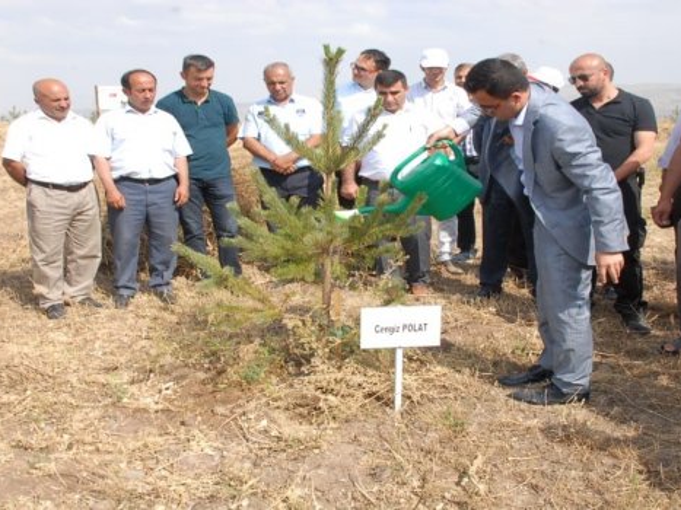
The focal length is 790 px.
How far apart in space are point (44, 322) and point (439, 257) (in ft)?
11.1

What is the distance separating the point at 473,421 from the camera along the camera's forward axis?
3.69 m

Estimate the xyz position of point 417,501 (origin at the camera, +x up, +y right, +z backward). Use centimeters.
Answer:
(-97, 30, -307)

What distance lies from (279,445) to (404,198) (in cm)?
152

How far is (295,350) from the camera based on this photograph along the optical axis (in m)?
4.23

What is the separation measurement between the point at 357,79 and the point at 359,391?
4.00 meters

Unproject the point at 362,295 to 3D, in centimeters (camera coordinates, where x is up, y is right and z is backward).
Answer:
(-29, 16, -569)

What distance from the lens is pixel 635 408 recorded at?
153 inches

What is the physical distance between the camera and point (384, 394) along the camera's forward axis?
12.8 feet

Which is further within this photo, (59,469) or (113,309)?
(113,309)

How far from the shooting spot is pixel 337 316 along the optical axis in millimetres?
4360

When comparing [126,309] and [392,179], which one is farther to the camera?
[126,309]

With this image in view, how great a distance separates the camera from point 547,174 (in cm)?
359

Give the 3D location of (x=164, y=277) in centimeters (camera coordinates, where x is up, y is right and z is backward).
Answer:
(-17, -133, -603)

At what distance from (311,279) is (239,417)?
0.77m

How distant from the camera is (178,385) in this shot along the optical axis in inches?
165

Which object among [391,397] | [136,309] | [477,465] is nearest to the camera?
[477,465]

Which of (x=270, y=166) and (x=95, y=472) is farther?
(x=270, y=166)

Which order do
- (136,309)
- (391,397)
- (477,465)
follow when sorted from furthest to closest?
(136,309) → (391,397) → (477,465)

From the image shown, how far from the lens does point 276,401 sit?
3.88 m

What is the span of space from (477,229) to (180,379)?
5233 millimetres

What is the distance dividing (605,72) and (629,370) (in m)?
1.99

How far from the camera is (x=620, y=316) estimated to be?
5565 millimetres
